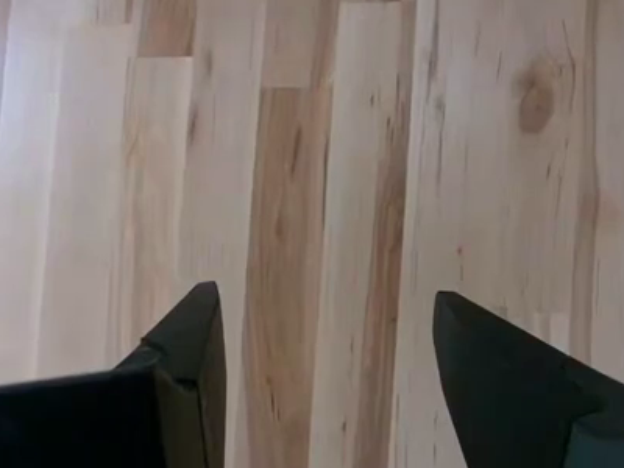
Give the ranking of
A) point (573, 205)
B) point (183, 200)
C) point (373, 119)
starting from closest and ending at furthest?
point (573, 205), point (373, 119), point (183, 200)

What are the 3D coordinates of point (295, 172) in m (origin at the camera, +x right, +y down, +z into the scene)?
(-0.009, -0.035, 0.287)

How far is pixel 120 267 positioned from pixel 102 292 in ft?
0.06

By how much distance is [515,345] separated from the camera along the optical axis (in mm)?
77

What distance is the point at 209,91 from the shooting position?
0.30m

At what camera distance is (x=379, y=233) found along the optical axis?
0.904 ft

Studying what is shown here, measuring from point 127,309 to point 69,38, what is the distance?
176mm

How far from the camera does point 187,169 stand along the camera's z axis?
0.30 m

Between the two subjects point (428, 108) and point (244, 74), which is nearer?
point (428, 108)

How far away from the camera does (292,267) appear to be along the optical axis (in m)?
0.28

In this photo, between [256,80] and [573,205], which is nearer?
[573,205]

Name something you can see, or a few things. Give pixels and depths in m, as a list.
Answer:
- bare wooden table (337, 116): 0.283 m

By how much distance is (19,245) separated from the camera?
32.3 centimetres

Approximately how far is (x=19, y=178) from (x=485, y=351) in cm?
33.2

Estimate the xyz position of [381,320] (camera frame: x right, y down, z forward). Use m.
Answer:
(0.038, 0.047, 0.274)

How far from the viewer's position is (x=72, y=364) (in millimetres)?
312

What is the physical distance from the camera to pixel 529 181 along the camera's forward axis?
0.850 feet

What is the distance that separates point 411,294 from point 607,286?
3.86 inches
